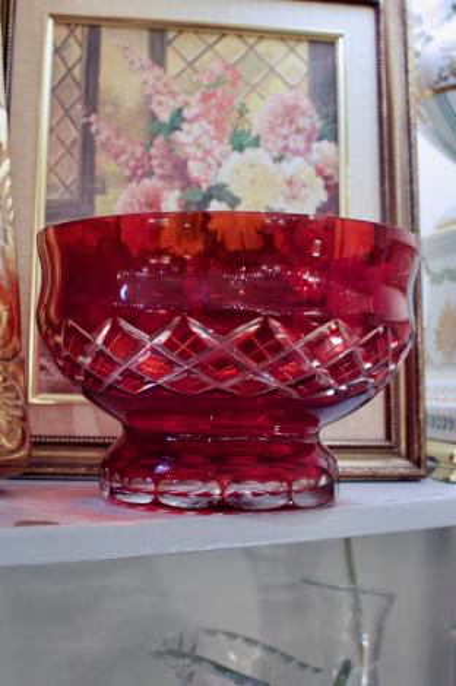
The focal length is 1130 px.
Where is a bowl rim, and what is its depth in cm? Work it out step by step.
Position in the image: (224, 212)
Edges: (43, 227), (417, 233)
Span in pixels = sqrt((417 - 43)^2 + (233 - 227)^2) = 374 px
True span: about 21.1 cm
Depth = focal length * true span / span in pixels = 1130 * 21.1 / 374 = 63.8 cm
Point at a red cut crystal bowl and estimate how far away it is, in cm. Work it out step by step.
Position in the image: (225, 344)
Edges: (50, 350), (409, 338)
Span in pixels = sqrt((409 - 50)^2 + (350 - 338)^2) = 359 px
True span: about 19.3 cm
Depth = focal length * true span / span in pixels = 1130 * 19.3 / 359 = 60.7 cm
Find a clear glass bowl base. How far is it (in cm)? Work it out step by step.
Position in the image: (221, 474)
Edges: (101, 474), (335, 477)
Span in pixels = sqrt((335 - 101)^2 + (477 - 474)^2) = 234 px
True span: about 12.8 cm
Depth = focal length * true span / span in pixels = 1130 * 12.8 / 234 = 61.8 cm
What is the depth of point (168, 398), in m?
0.607
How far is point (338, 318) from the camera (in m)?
0.599
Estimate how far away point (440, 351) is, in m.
0.881
